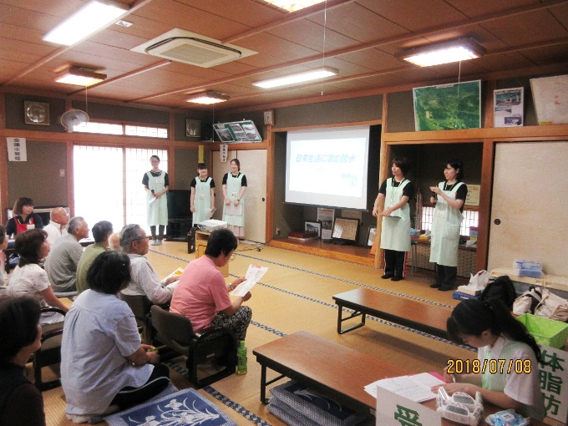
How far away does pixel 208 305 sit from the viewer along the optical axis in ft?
8.18

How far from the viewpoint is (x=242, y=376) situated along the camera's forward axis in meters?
2.70

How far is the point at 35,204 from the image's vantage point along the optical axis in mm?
6324

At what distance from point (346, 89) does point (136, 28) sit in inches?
126

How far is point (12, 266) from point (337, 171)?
464cm

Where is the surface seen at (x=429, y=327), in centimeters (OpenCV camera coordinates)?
(101, 79, 276)

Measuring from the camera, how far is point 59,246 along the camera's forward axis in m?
3.19

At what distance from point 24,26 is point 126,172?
4.27m

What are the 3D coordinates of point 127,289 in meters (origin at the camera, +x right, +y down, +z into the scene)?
(-1.10, 0.54, 2.79)

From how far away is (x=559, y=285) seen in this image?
3.80 m

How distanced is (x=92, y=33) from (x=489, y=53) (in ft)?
11.8

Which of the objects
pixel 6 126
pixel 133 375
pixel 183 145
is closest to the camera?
pixel 133 375

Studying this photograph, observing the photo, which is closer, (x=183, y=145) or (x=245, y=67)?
(x=245, y=67)

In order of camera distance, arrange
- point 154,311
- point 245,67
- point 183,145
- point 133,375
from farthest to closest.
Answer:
point 183,145 → point 245,67 → point 154,311 → point 133,375

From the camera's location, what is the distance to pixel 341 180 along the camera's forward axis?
6.32m

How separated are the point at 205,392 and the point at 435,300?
2.80 metres

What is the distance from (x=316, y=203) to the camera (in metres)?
6.71

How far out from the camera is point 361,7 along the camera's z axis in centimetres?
274

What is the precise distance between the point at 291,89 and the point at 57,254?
3840 millimetres

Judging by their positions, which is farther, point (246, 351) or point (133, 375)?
point (246, 351)

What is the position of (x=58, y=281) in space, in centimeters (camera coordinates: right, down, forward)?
(-185, 57, 327)

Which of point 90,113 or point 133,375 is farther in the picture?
point 90,113

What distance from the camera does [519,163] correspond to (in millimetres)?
4324
